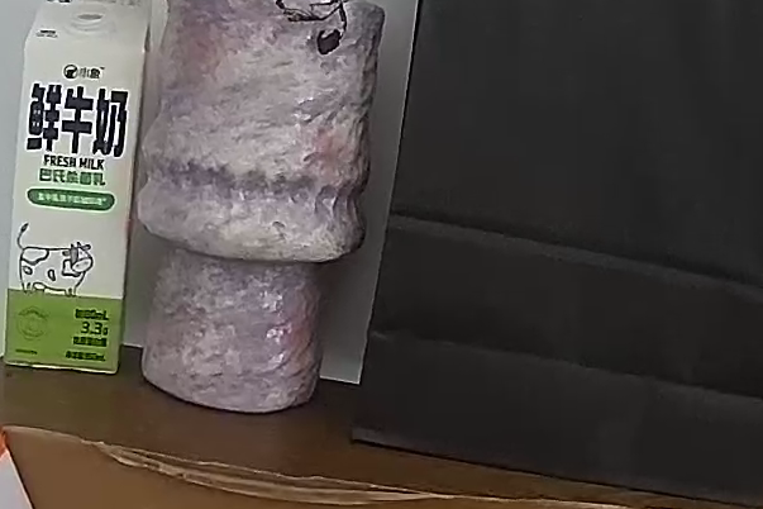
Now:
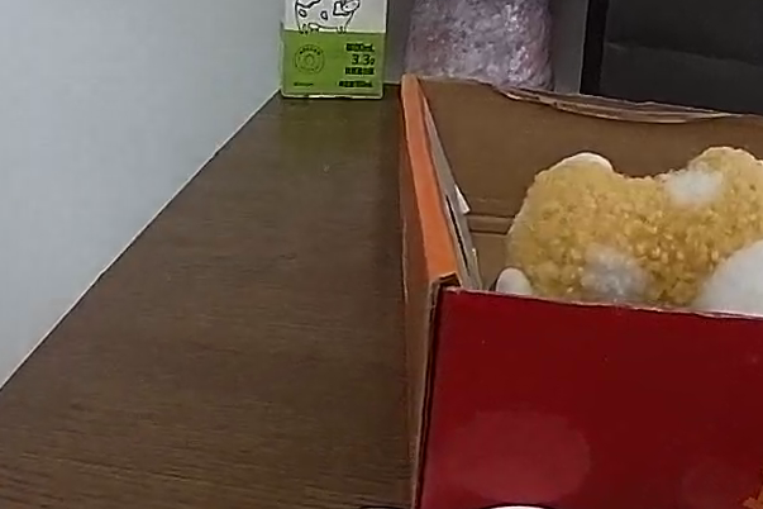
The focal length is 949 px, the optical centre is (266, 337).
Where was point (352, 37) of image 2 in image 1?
[82, 302]
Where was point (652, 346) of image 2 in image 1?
out of view
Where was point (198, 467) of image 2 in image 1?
out of view
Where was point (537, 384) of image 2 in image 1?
out of view
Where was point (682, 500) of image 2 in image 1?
out of view
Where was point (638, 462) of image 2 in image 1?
out of view
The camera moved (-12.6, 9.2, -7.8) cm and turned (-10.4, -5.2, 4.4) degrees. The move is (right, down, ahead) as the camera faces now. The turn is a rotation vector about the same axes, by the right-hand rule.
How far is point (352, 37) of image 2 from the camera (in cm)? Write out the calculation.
Match in image 1: (82, 302)
Lens distortion: too large to triangulate
Estimated depth ≈ 64.0 cm
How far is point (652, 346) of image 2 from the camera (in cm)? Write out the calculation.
Match in image 1: out of view, so can't triangulate
Estimated depth ≈ 19.9 cm
